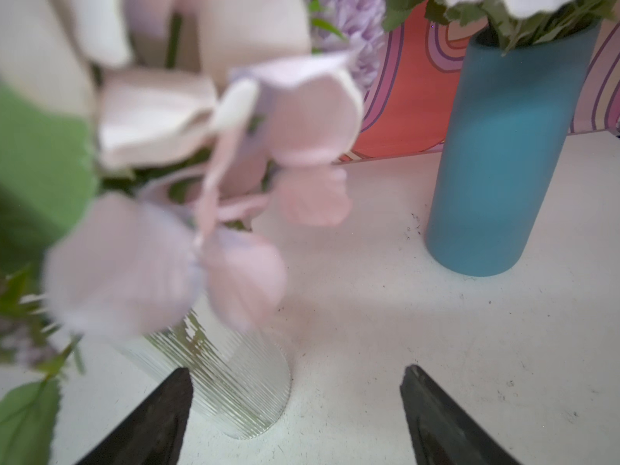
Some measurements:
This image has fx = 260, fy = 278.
the blue vase distance from viewpoint: 7.0 in
the blue vase longest dimension: 8.1 in
